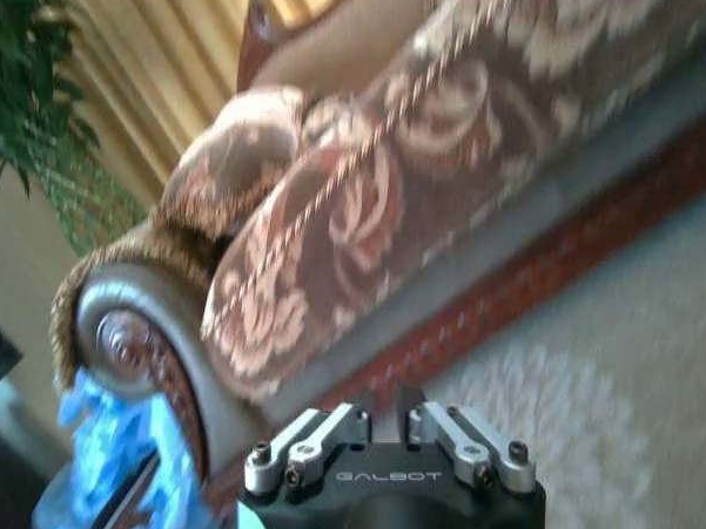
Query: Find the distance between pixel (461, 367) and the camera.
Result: About 82 centimetres.
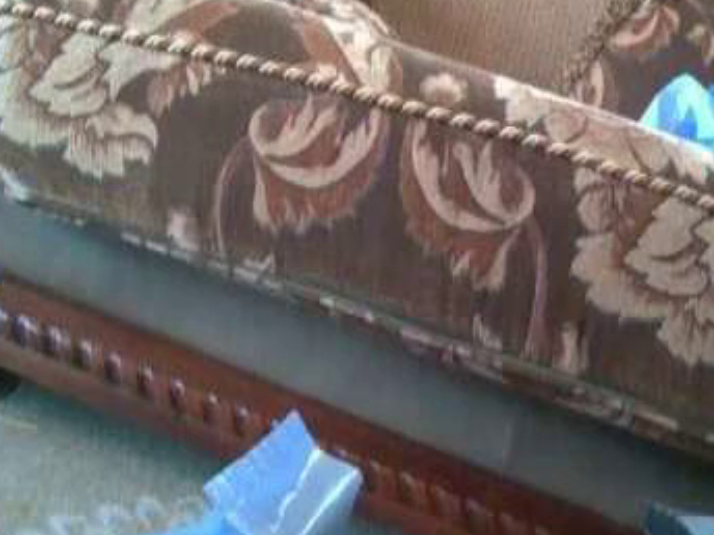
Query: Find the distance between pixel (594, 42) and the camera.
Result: About 121 centimetres.
